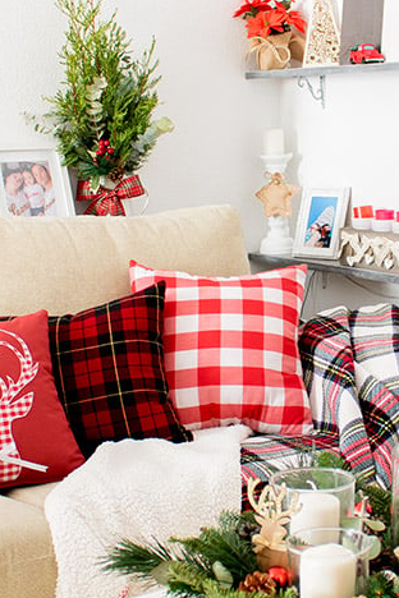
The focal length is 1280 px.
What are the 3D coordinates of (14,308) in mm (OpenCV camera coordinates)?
(-392, 21, 2764)

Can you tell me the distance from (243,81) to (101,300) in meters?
1.27

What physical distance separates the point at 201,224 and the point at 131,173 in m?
0.48

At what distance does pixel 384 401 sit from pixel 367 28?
49.4 inches

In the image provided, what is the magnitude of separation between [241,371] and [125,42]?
127 centimetres

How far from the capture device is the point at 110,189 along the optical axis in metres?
3.46

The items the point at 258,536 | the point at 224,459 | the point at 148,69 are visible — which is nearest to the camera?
the point at 258,536

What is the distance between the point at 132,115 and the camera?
344cm

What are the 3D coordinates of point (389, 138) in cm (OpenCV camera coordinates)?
(53, -45, 359)

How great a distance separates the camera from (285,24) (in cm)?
374

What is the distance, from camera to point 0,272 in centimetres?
279

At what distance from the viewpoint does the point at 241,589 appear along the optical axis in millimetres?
1393

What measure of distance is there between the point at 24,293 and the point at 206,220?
54cm

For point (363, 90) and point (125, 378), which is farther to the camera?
point (363, 90)

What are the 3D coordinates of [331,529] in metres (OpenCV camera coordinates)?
(0.14, 0.25, 1.38)

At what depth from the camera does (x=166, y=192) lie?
3.77 m

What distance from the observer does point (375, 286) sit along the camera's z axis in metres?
3.69

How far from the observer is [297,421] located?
2.75 metres

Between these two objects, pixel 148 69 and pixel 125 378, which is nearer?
pixel 125 378

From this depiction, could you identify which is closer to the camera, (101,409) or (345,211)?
(101,409)

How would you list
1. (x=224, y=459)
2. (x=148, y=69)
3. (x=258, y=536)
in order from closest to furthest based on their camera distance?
(x=258, y=536), (x=224, y=459), (x=148, y=69)

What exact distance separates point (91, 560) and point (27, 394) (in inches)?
16.0

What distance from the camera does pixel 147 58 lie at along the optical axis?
366cm
